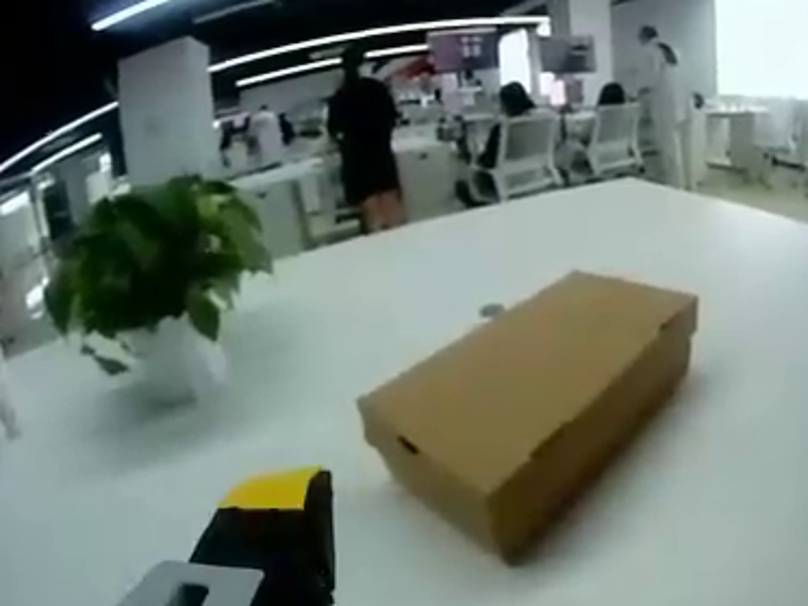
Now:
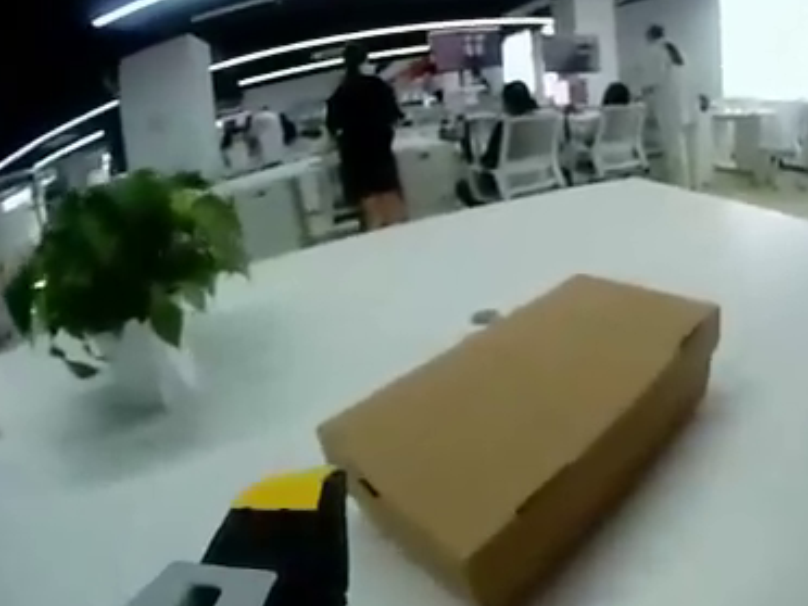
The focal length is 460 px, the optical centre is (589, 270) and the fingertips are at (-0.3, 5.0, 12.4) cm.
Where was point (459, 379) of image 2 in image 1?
[472, 361]
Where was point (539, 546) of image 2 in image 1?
[545, 491]
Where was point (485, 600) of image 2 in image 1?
[502, 538]
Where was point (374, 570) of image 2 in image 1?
[398, 522]
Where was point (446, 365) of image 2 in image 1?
[459, 351]
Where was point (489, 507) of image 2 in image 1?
[505, 455]
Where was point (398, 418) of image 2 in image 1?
[425, 391]
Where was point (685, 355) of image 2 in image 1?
[665, 337]
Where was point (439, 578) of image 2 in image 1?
[457, 525]
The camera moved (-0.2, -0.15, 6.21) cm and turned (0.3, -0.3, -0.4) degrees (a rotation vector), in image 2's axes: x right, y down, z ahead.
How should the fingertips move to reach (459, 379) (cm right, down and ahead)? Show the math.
In image 1: (472, 361)
Lens distortion: too large to triangulate
Depth ≈ 30.5 cm
Right of the camera ≈ -9.1 cm
Down from the camera ≈ 7.5 cm
Offset = (right, down, depth) - fingertips = (-9.1, 7.5, 30.5) - (-0.3, 5.0, 12.4) = (-8.8, 2.5, 18.1) cm
Is that point where the fingertips would close? no
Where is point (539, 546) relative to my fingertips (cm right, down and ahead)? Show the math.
In image 1: (545, 491)
Lens distortion: too large to triangulate
Depth ≈ 22.3 cm
Right of the camera ≈ -2.8 cm
Down from the camera ≈ 15.4 cm
Offset = (right, down, depth) - fingertips = (-2.8, 15.4, 22.3) - (-0.3, 5.0, 12.4) = (-2.5, 10.4, 9.9) cm
Is that point where the fingertips would close? no
